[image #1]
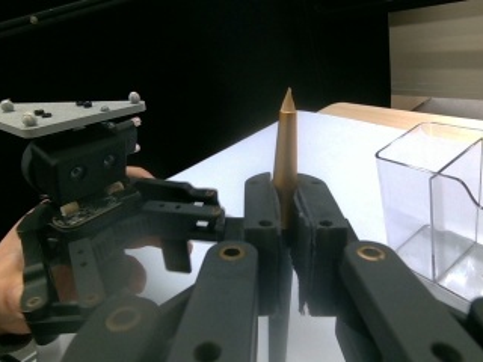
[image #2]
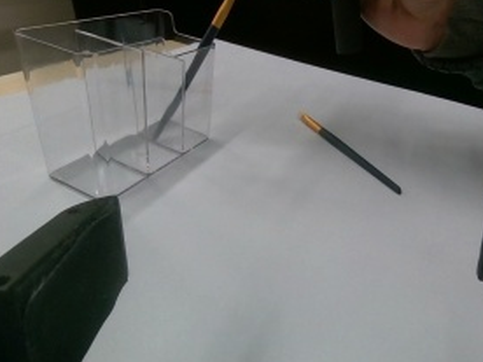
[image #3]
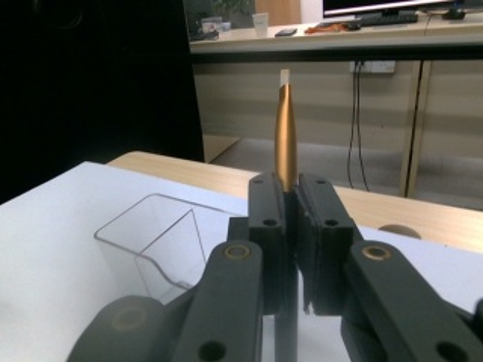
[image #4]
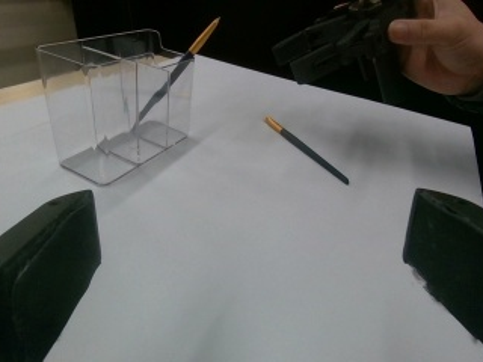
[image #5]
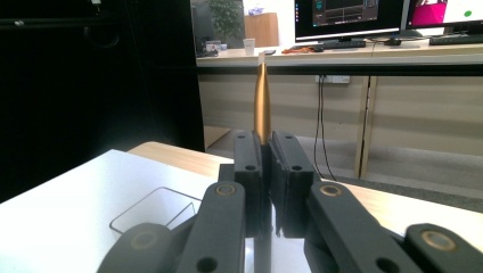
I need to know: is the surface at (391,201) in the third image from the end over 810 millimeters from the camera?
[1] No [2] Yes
[1] No
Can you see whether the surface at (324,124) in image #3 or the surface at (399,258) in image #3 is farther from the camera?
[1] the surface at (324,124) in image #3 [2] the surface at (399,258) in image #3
[1] the surface at (324,124) in image #3
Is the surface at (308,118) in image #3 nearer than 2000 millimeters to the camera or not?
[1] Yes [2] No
[1] Yes
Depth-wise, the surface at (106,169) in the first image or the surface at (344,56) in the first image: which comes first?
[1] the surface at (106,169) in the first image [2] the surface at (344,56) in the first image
[1] the surface at (106,169) in the first image
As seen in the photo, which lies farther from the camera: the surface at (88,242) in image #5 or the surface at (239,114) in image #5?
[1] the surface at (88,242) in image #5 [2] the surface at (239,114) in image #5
[2] the surface at (239,114) in image #5
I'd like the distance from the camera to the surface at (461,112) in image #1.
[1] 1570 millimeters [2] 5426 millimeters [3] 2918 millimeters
[1] 1570 millimeters
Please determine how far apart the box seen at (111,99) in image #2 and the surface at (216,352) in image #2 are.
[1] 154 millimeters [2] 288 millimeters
[1] 154 millimeters
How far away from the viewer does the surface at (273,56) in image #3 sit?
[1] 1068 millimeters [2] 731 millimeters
[1] 1068 millimeters
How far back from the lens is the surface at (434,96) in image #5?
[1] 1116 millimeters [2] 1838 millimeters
[1] 1116 millimeters
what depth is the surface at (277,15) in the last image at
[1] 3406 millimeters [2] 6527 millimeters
[1] 3406 millimeters
